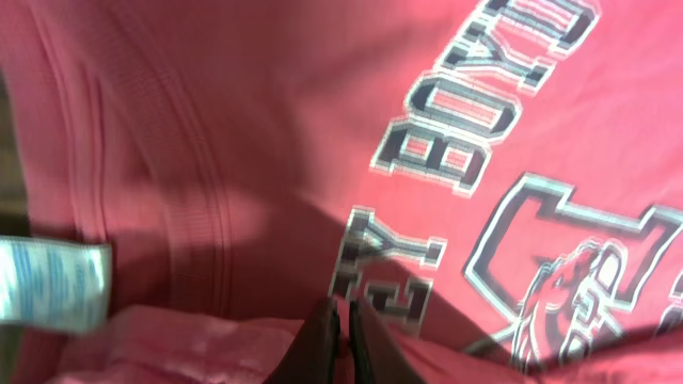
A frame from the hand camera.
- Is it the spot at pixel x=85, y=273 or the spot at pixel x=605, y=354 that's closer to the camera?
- The spot at pixel x=85, y=273.
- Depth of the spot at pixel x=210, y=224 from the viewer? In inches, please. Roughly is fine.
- 5 in.
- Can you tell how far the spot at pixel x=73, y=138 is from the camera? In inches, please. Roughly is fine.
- 4 in.
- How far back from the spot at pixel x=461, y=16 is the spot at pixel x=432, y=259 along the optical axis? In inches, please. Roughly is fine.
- 1 in.
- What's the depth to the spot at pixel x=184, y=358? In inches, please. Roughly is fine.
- 5 in.
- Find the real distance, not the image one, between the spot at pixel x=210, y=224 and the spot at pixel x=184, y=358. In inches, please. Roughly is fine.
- 2 in.
